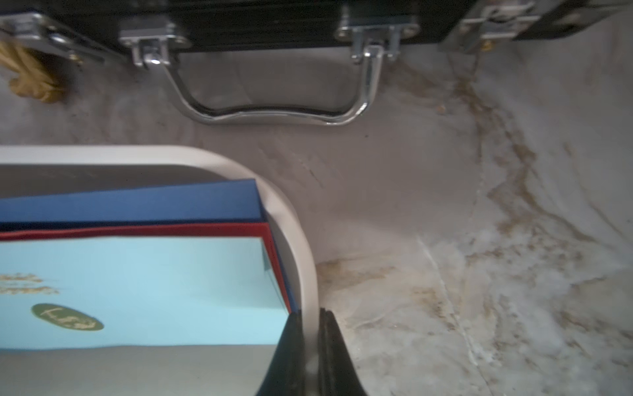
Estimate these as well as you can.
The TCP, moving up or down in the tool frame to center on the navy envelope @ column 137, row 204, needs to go 5.3 centimetres up.
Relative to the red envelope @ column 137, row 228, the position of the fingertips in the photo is lower.
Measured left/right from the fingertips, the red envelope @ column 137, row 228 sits 6.3 centimetres left.
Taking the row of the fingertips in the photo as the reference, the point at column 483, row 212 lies above it.
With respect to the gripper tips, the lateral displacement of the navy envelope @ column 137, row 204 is 5.9 centimetres left.
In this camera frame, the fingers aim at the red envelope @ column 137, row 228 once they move up.
